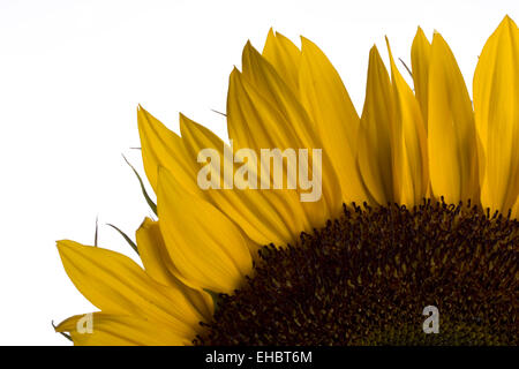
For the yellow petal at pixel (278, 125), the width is 2.5 centimetres.
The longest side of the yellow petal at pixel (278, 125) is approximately 6.2 centimetres.
